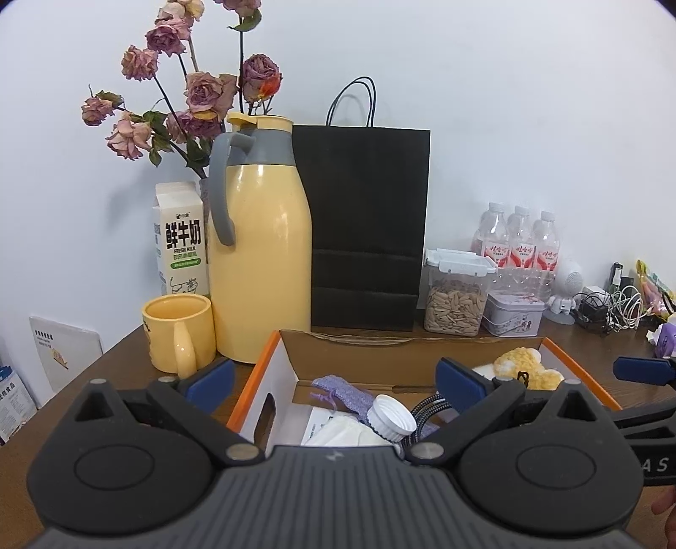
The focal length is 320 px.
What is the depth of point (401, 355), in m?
0.34
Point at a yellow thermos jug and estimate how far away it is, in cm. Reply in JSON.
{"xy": [260, 270], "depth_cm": 36.3}
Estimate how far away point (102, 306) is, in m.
0.68
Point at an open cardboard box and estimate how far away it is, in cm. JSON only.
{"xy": [262, 372], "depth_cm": 26.0}
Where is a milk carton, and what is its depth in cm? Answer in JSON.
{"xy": [182, 241], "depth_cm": 44.1}
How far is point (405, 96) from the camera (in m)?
0.52
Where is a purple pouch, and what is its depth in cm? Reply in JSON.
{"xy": [342, 391], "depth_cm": 25.6}
